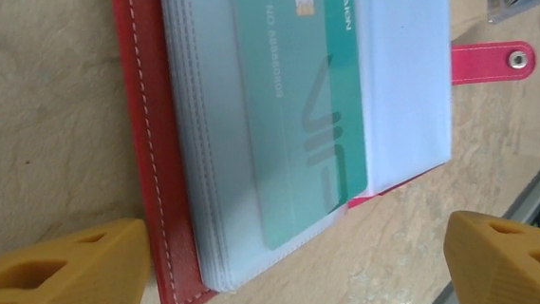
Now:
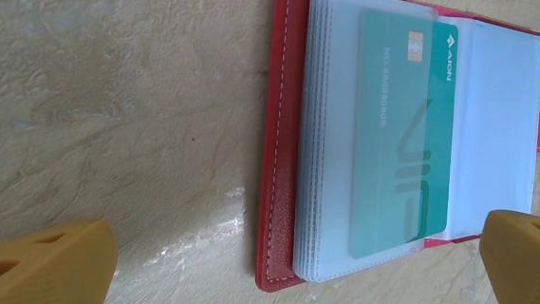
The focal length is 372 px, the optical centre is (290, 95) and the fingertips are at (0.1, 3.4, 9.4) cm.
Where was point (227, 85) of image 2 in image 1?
[62, 85]
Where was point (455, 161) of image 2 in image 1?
[368, 117]
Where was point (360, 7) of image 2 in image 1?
out of view
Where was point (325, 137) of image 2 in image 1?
[208, 128]
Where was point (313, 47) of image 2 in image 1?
[172, 20]
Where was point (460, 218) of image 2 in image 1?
[383, 171]
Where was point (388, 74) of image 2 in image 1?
[276, 36]
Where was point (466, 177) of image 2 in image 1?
[383, 128]
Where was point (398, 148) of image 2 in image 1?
[302, 118]
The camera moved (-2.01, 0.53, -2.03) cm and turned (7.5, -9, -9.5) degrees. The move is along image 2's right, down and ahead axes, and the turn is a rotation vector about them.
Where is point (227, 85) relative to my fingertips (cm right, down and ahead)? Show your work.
Same point in image 1: (62, 85)
Lens distortion: small
Without the rotation = (62, 85) rotated by (-7.5, 9, 9.5) degrees = (136, 103)
Parallax in x = 136 - 227 = -91 px
Pixels from centre = 136 - 290 = -154 px
Depth = (focal length × move right - pixels from centre × move ahead) / parallax = (372 × (-2.01) - (-154) × (-2.03)) / (-91) = (-747.72 - 312.62) / (-91) = -1060.34 / (-91) = 11.7 cm
Right of the camera = (x - centre x) × depth / focal length = (227 - 290) × 11.7 / 372 = -2.0 cm
Down from the camera = (y - centre y) × depth / focal length = (85 - 95) × 11.7 / 372 = -0.3 cm
From the fingertips = (right, down, depth) - fingertips = (-2.0, -0.3, 11.7) - (0.1, 3.4, 9.4) = (-2.1, -3.7, 2.3) cm
Would closing now pinch that exact spot? no
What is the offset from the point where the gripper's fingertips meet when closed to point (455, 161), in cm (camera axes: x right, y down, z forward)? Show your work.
Same point in image 1: (368, 117)
Lens distortion: small
Without the rotation = (368, 117) rotated by (-7.5, 9, 9.5) degrees = (424, 187)
Parallax in x = 424 - 455 = -31 px
Pixels from centre = 424 - 290 = 134 px
Depth = (focal length × move right - pixels from centre × move ahead) / parallax = (372 × (-2.01) - 134 × (-2.03)) / (-31) = (-747.72 - (-272.02)) / (-31) = -475.7 / (-31) = 15.3 cm
Right of the camera = (x - centre x) × depth / focal length = (455 - 290) × 15.3 / 372 = 6.8 cm
Down from the camera = (y - centre y) × depth / focal length = (161 - 95) × 15.3 / 372 = 2.7 cm
From the fingertips = (right, down, depth) - fingertips = (6.8, 2.7, 15.3) - (0.1, 3.4, 9.4) = (6.7, -0.7, 5.9) cm
Would closing now pinch that exact spot? no
